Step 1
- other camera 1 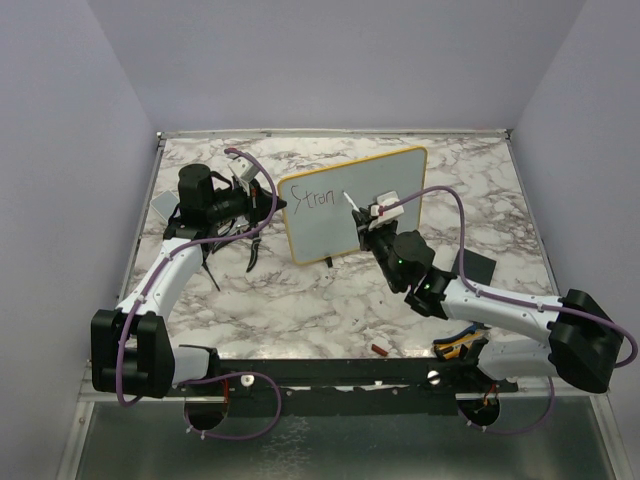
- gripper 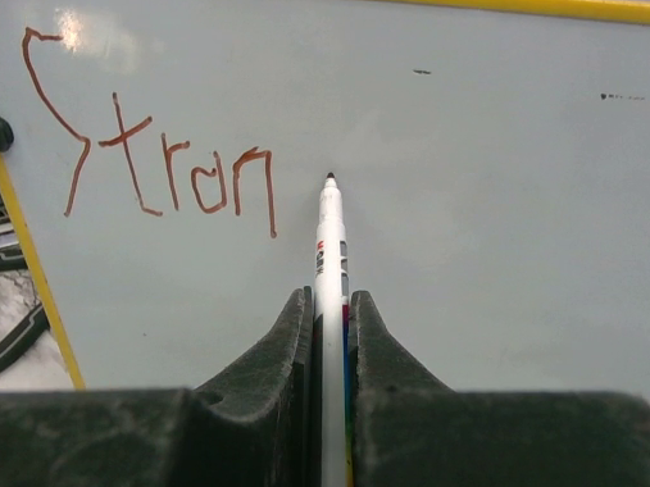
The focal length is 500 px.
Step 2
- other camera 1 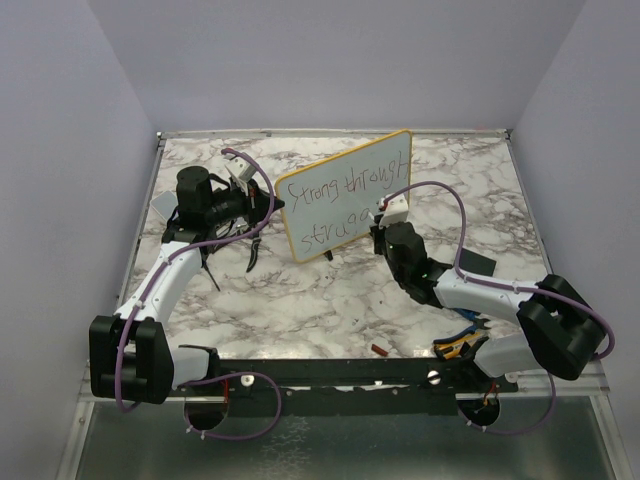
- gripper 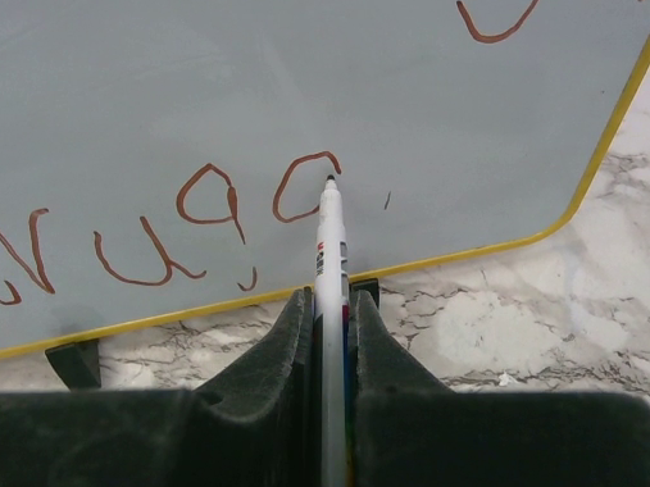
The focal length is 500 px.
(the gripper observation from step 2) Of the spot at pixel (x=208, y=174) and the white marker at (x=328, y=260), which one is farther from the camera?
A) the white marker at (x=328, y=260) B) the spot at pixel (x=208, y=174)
B
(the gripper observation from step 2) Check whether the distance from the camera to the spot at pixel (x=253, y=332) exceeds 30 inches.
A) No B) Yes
A
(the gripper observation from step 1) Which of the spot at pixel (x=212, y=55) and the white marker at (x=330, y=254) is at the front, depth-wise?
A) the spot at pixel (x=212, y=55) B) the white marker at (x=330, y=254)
B
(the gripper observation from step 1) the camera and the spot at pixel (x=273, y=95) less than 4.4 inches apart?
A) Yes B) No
B
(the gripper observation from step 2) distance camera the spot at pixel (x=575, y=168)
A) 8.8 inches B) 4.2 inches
A
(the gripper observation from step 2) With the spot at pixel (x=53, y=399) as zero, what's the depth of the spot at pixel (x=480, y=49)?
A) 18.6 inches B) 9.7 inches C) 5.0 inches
C
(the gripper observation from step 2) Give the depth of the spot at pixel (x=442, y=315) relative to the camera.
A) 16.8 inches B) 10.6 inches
B
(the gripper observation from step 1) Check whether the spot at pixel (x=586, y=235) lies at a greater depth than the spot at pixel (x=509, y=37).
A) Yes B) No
A
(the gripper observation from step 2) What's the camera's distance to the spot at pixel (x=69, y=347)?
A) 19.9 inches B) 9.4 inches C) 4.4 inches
B
